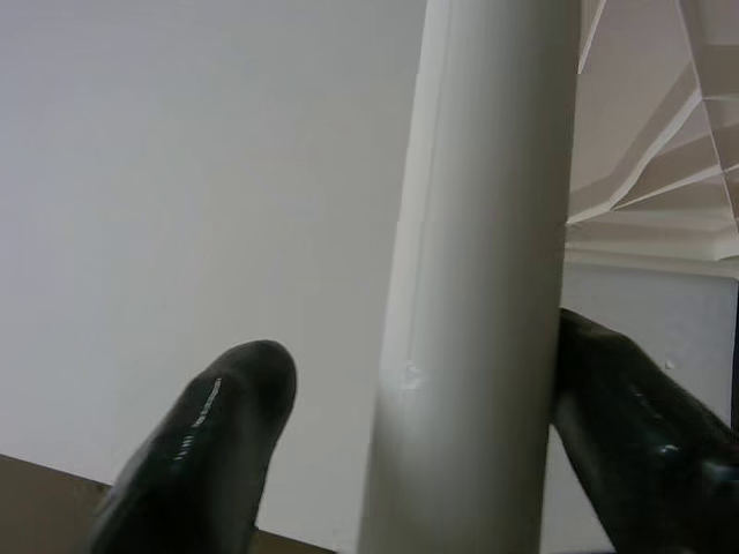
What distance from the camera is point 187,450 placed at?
6.3cm

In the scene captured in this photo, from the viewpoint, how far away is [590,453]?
0.237 ft

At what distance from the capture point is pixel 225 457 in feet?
0.22

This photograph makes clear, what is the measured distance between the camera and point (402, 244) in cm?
8.6

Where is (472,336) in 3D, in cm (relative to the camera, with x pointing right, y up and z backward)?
(1.6, -1.0, -7.8)

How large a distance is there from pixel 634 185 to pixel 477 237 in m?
0.30

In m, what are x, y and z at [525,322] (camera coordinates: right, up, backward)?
(0.025, -0.008, -0.078)

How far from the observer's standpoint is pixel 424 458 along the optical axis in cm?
7.7

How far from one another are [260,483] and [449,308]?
0.04 meters

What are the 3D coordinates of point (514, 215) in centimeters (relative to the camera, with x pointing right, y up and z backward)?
(2.4, 1.0, -8.0)

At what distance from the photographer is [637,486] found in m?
0.06

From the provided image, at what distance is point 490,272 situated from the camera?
0.08 meters

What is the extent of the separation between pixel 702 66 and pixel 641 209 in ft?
0.61

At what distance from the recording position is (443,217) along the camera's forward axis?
0.270 feet

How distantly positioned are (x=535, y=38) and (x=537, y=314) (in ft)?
0.16

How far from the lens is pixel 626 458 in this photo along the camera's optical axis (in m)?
0.07

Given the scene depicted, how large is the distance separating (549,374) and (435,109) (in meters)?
0.05

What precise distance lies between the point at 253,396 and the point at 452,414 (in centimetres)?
3.3
